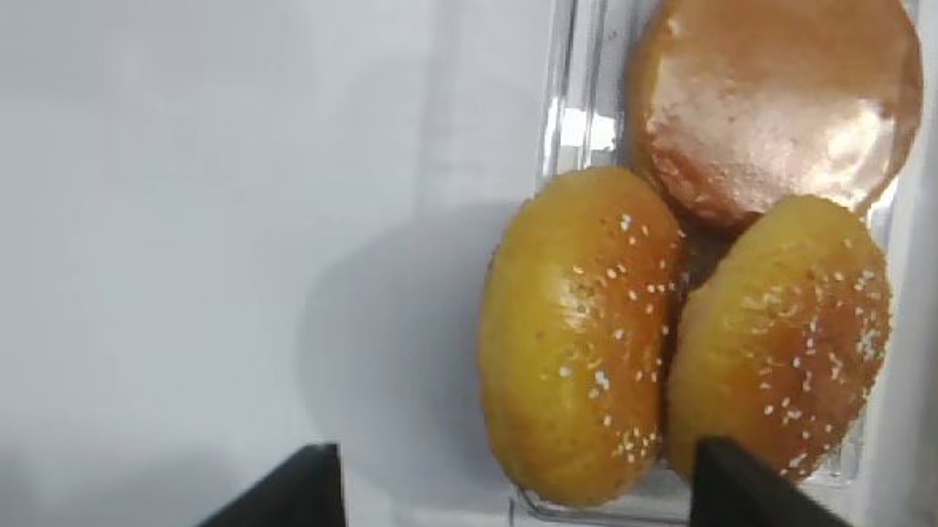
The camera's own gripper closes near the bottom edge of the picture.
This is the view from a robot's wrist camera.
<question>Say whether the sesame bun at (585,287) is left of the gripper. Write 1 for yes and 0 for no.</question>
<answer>0</answer>
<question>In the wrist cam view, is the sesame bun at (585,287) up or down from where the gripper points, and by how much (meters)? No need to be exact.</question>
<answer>Up by 0.02m.</answer>
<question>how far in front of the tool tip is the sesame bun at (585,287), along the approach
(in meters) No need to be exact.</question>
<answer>~0.07m.</answer>
